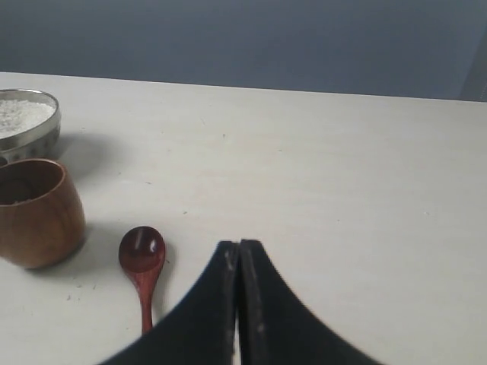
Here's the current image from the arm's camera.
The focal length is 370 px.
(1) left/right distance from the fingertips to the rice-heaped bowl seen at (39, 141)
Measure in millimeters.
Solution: Left 224 millimeters
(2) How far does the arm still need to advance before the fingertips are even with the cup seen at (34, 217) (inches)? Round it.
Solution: Approx. 6 inches
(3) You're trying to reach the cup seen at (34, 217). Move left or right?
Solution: Left
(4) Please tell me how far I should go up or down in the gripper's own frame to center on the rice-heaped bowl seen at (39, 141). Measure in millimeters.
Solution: Down 50 millimeters
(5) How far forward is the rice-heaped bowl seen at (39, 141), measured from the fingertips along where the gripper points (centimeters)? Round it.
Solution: Approx. 31 centimeters
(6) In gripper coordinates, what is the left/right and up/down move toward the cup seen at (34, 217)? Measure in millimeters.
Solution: Left 161 millimeters, down 69 millimeters
